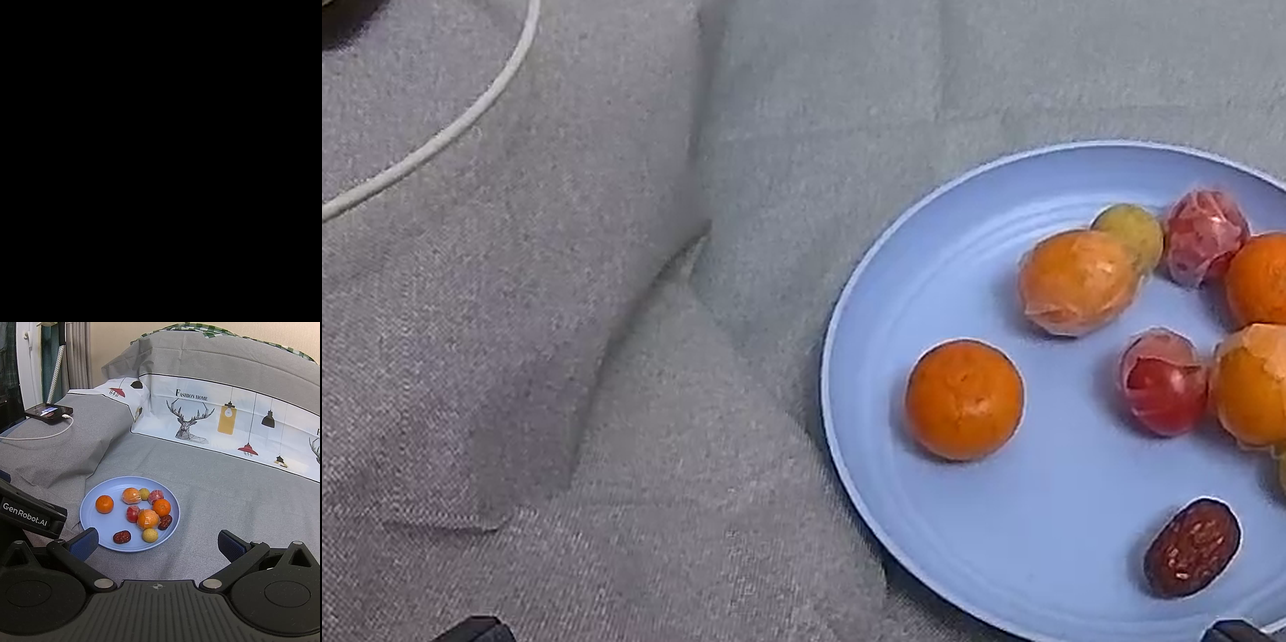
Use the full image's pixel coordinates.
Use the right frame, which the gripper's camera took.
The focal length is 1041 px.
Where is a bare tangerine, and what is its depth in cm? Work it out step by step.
Position in the image: (963, 398)
Endpoints: (964, 339), (964, 462)
Apparent size = 462 - 339 = 123 px
Physical size ≈ 3.8 cm
Depth = focal length · physical size / apparent size = 1041 · 3.8 / 123 = 32.2 cm
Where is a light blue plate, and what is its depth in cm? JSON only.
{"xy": [1036, 563], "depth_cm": 31.0}
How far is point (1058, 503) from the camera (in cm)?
32.1
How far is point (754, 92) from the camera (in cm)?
45.6
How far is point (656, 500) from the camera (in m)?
0.30
